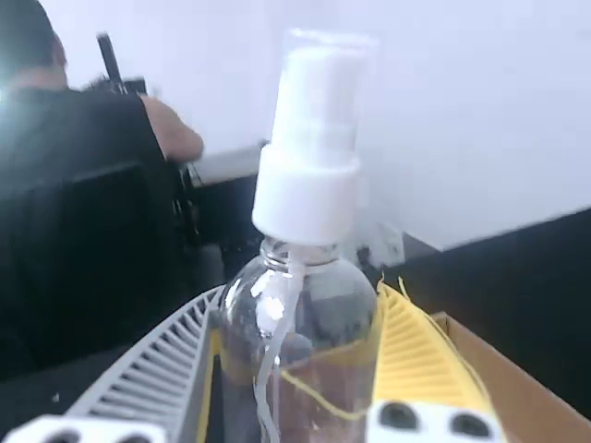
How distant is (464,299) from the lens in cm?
43.6

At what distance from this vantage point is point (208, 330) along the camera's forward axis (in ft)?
0.35

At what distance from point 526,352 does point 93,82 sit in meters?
1.71

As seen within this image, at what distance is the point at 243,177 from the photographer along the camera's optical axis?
5.103 feet

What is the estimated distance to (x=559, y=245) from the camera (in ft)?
1.65

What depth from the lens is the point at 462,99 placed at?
1029 millimetres

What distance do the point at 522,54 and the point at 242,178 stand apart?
96.9 cm

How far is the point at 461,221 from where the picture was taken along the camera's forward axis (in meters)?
1.13

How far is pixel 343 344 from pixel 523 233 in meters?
0.52

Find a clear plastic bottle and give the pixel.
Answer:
[305, 342]

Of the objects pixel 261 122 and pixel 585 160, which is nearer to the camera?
pixel 585 160

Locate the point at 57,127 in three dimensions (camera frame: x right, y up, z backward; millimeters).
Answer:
(-330, 129, -613)

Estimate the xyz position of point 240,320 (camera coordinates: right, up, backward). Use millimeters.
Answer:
(-11, -27, -109)

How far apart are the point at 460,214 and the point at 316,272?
1.12 m

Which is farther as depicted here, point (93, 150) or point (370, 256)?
point (370, 256)

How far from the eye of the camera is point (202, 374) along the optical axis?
0.10 metres

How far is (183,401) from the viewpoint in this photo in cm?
8.4

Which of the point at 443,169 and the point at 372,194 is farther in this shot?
the point at 372,194
